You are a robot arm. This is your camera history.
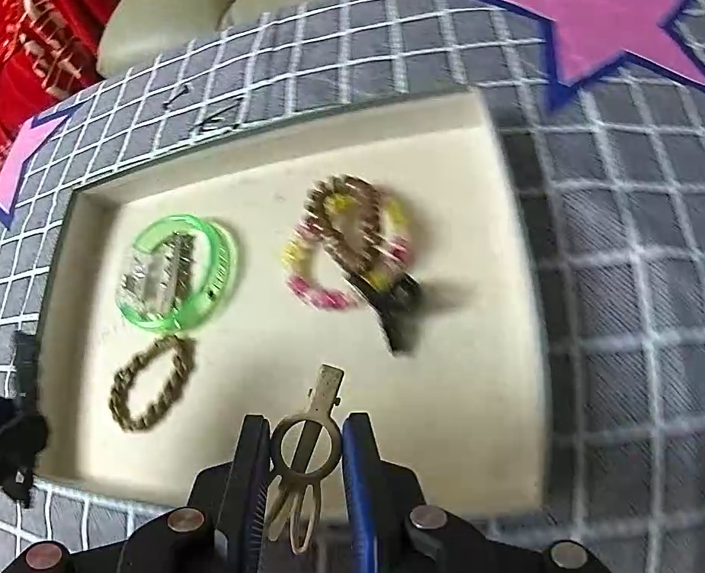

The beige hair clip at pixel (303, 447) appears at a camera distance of 12.4 cm.
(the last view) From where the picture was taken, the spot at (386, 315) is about 21.8 cm away.
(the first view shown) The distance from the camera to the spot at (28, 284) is 32.9 cm.
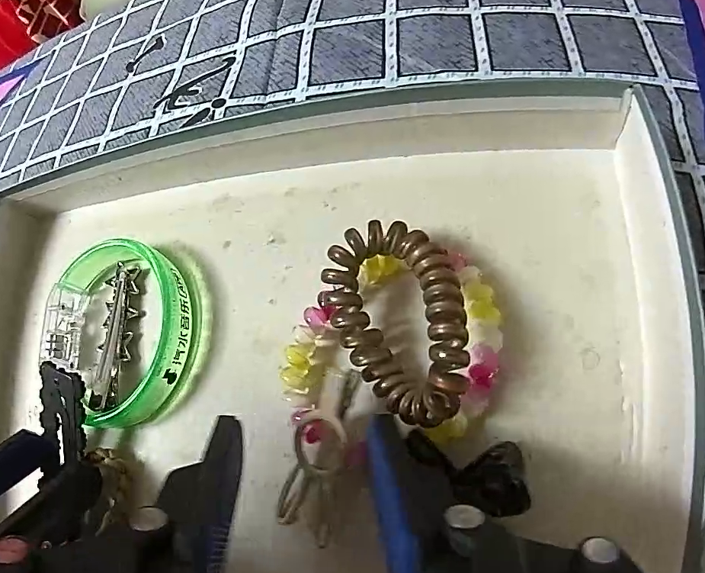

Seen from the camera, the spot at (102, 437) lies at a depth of 16.1 cm.
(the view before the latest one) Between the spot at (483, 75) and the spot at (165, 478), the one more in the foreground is the spot at (165, 478).
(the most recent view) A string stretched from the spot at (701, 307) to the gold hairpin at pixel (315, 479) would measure 12.1 cm.
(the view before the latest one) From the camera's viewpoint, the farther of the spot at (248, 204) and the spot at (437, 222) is the spot at (248, 204).
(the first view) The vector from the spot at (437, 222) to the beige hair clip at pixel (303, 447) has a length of 15.3 cm.
